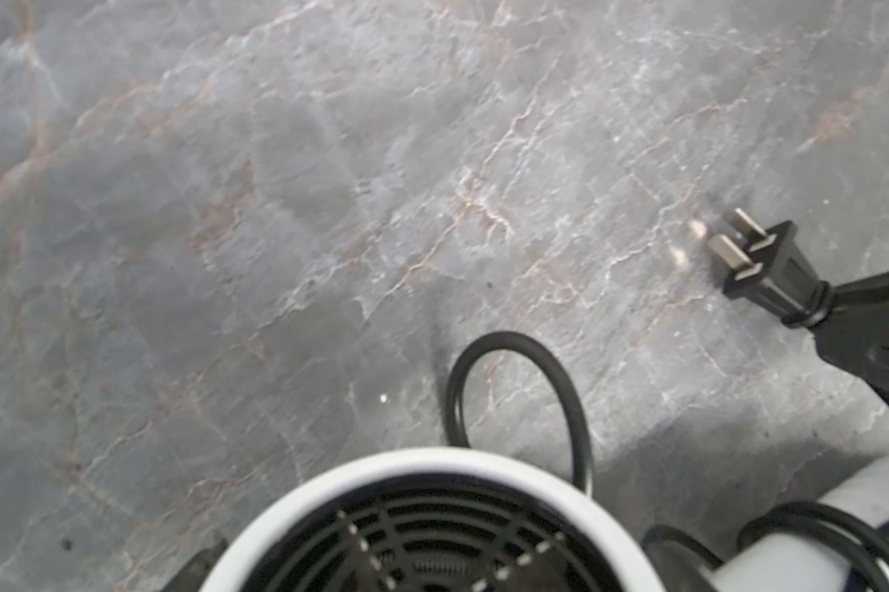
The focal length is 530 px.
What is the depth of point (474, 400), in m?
0.15
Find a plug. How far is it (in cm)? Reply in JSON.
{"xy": [773, 276], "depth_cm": 16.7}
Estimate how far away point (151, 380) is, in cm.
12.4
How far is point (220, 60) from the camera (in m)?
0.13
